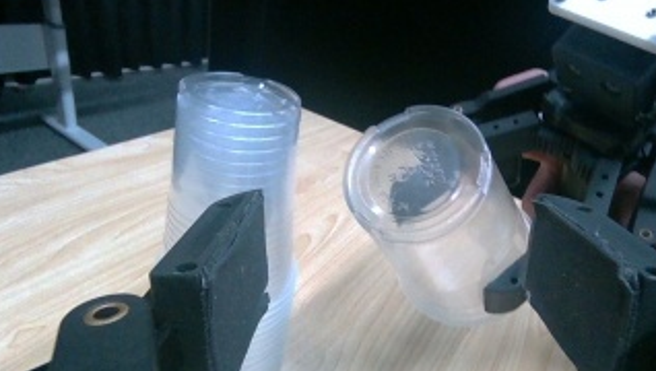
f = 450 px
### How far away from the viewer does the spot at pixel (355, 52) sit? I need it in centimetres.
125.8

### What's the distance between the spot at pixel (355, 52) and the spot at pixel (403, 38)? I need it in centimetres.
15.5

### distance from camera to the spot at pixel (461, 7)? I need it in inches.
41.1

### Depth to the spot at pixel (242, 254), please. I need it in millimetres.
86

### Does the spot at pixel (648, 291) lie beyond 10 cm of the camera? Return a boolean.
False

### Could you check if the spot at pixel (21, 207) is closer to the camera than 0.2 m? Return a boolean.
False

